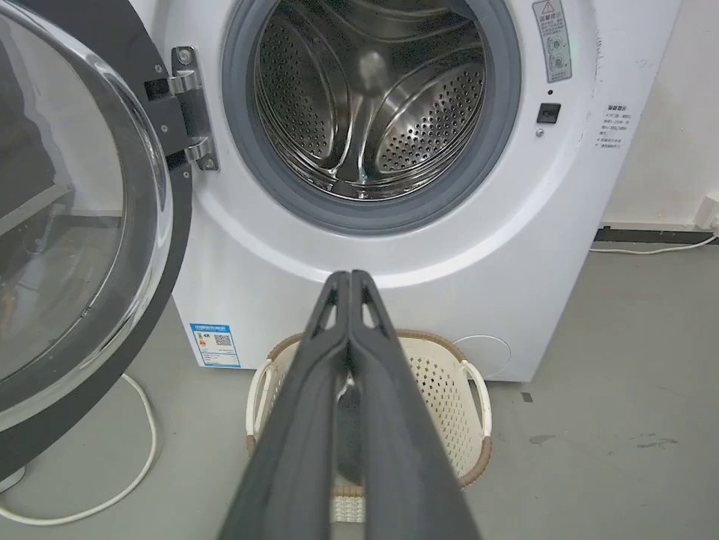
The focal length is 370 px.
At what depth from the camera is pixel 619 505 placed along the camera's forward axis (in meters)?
0.511

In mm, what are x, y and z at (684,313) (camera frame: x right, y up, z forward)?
(752, -102, 824)

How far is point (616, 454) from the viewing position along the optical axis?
571mm

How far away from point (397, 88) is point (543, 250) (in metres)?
0.432

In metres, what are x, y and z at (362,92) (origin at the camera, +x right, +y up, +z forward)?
(0.005, 0.357, 0.724)

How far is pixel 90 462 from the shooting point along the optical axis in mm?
563

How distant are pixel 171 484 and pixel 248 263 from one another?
348 millimetres

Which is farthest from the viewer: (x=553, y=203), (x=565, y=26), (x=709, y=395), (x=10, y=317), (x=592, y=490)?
(x=709, y=395)

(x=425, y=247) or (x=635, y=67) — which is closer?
(x=635, y=67)

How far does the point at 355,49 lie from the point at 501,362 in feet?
2.063

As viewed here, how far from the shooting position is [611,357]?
2.395 ft

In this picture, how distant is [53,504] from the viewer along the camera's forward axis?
1.681 feet

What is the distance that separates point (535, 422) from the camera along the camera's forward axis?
0.618 m

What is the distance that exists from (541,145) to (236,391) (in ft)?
2.041

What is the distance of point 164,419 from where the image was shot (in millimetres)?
622

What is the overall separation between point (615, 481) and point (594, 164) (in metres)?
0.470

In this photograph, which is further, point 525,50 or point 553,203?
point 553,203

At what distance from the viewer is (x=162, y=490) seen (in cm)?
53.0

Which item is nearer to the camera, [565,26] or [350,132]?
[565,26]

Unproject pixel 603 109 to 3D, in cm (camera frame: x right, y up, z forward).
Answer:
(26.0, 17.2, 37.8)

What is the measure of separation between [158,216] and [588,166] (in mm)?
455

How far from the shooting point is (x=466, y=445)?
482mm

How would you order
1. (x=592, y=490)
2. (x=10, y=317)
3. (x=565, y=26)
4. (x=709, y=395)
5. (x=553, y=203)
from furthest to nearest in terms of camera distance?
(x=709, y=395) → (x=592, y=490) → (x=553, y=203) → (x=565, y=26) → (x=10, y=317)
